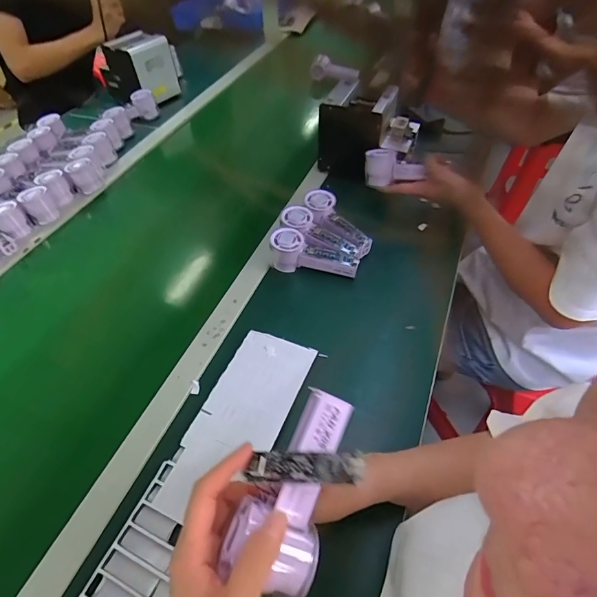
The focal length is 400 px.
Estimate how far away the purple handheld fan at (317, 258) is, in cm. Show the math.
Edge pixels: (270, 253), (358, 260)
True span ≈ 14.8 cm
Apparent span = √((358 − 270)² + (260 − 253)²) = 88 px
Distance from the camera = focal length × true span ÷ apparent span = 400 × 14.8 ÷ 88 = 67.3 cm
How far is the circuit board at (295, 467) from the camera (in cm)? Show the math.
Edge pixels: (244, 468), (363, 468)
True span ≈ 8.6 cm
Apparent span = 363 − 244 = 119 px
Distance from the camera = focal length × true span ÷ apparent span = 400 × 8.6 ÷ 119 = 28.9 cm
